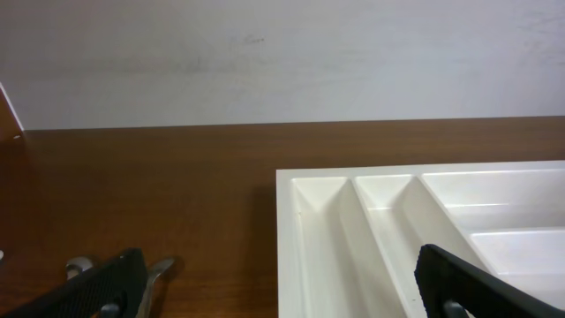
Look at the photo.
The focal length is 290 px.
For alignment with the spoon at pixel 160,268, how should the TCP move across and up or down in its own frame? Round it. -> left by 13 cm; down by 16 cm
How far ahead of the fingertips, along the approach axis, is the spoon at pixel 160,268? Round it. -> 14 cm
